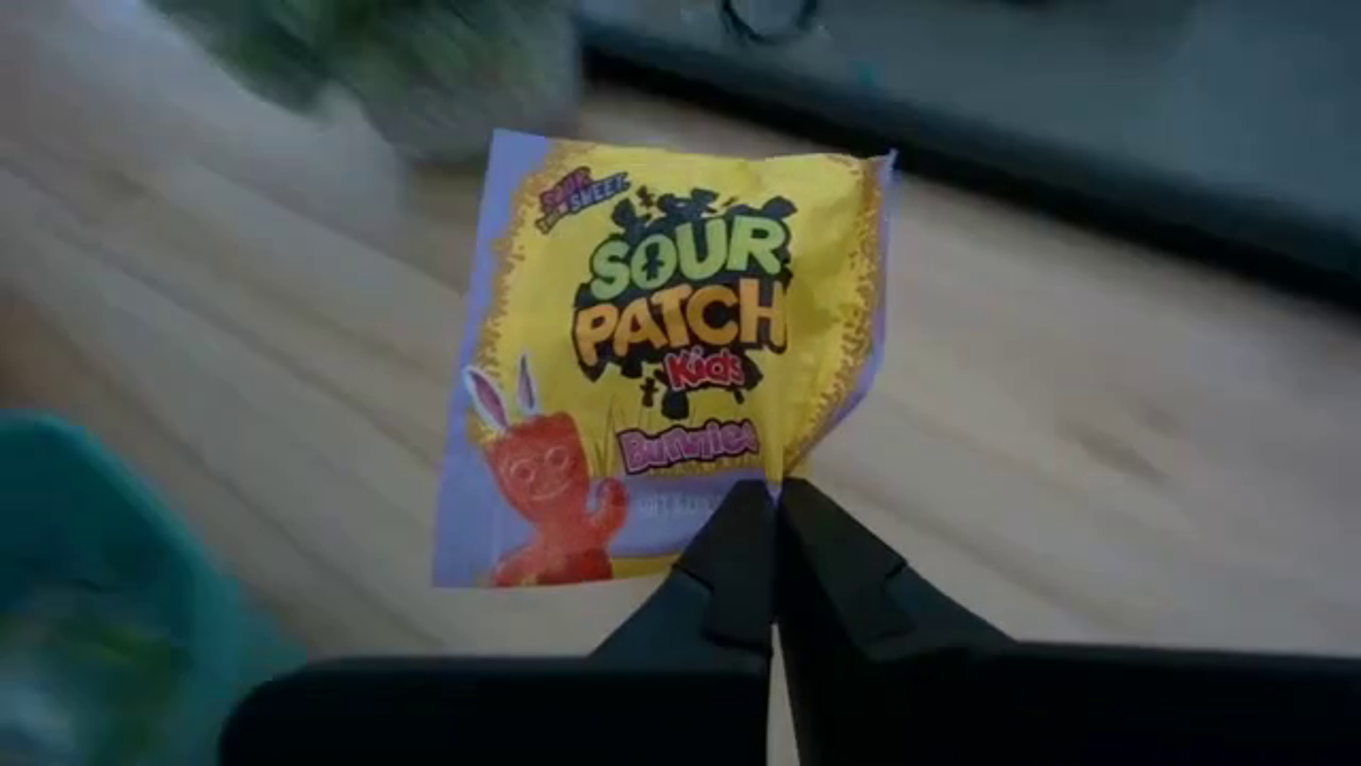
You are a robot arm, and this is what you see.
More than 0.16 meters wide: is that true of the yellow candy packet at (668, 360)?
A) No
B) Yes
A) No
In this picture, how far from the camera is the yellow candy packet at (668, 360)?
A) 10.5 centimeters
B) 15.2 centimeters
A) 10.5 centimeters
